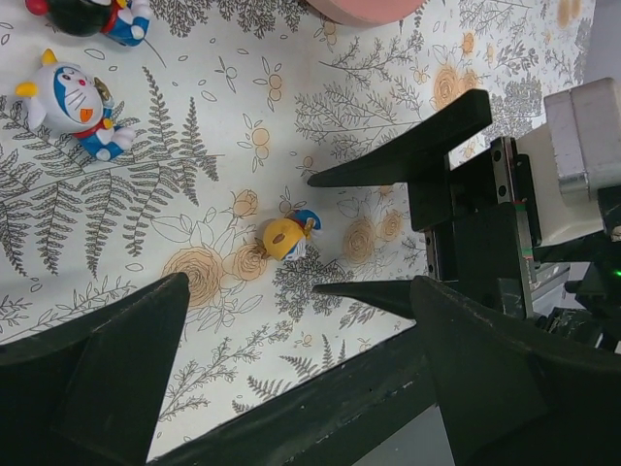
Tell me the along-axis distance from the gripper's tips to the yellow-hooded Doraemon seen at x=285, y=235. Close to 7.2 cm.
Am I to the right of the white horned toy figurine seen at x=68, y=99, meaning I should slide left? yep
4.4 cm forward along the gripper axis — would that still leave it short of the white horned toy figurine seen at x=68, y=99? yep
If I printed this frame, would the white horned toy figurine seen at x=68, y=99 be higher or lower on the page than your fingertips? In the frame, the white horned toy figurine seen at x=68, y=99 appears higher than the fingertips.
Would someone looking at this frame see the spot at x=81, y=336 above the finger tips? Nope.
